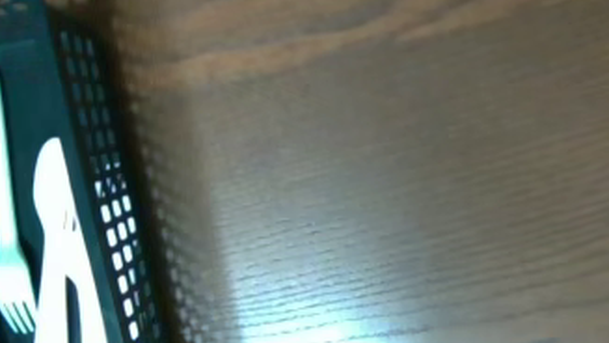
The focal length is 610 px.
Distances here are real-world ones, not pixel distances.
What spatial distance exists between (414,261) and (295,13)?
15.2cm

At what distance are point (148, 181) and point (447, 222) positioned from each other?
0.567 feet

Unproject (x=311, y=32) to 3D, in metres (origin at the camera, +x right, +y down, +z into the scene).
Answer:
(0.005, -0.075, 0.330)

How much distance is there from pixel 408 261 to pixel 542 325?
0.08 meters

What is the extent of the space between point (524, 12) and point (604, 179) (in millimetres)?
100

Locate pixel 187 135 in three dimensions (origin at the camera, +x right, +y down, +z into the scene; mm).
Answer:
(-66, -21, 347)

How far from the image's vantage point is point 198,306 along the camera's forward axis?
0.36 m

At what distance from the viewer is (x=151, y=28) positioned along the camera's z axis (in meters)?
0.34

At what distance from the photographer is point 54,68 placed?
26.8 cm

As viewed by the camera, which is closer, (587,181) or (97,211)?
(97,211)

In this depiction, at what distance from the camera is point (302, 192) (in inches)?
13.49

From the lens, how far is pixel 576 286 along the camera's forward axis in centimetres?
33.0

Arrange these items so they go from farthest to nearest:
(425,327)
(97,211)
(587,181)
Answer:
1. (425,327)
2. (587,181)
3. (97,211)

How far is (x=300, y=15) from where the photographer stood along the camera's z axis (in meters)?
0.33

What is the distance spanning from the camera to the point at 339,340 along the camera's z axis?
0.35 meters

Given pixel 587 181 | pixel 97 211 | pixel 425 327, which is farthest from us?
pixel 425 327

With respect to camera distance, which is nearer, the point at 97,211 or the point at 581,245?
the point at 97,211

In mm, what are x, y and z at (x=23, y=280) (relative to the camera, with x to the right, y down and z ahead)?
(-163, 63, 354)

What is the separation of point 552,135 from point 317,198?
0.434 feet

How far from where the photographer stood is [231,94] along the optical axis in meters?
0.34

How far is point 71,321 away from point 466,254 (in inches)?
9.09

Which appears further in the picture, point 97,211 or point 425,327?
point 425,327

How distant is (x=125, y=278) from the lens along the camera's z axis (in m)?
0.31
